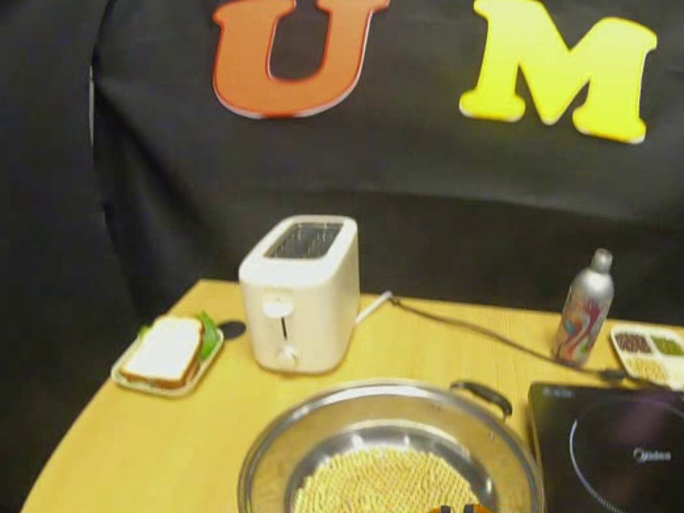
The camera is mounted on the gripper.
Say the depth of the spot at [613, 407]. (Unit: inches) 14.7 in.
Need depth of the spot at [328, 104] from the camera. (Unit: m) 0.679 m.
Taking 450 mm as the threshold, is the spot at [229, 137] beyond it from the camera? Yes.
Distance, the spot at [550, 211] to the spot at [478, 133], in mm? 206 mm.
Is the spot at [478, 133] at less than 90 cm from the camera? Yes.
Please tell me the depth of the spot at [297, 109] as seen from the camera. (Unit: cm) 69.3 cm.
